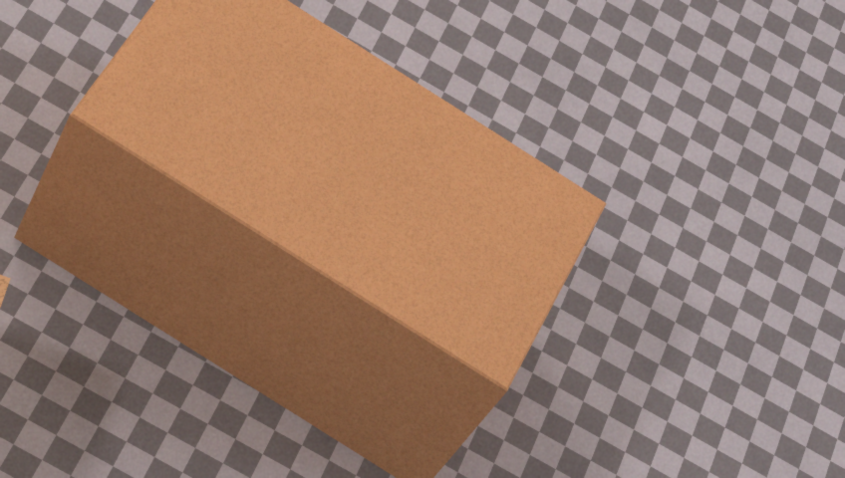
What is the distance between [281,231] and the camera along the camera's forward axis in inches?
35.83

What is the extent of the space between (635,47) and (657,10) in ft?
0.090

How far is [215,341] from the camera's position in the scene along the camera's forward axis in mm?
966

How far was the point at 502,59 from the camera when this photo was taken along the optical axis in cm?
111.2

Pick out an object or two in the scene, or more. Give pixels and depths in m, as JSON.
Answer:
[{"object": "box", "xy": [311, 224], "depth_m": 0.917}]

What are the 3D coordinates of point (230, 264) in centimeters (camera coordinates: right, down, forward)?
(-7.1, 0.9, 92.7)

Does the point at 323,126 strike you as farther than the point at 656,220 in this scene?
No

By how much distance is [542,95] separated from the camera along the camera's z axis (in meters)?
1.110

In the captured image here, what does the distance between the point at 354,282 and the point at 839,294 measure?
293 mm

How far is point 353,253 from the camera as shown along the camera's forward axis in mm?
917

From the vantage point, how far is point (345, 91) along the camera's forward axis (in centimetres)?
95.4

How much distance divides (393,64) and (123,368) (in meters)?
0.206

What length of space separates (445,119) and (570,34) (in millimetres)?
185

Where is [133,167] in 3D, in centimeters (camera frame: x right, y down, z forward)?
(-10.5, -2.6, 91.0)

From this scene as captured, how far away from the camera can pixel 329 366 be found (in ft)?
3.106

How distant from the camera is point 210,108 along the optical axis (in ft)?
3.041
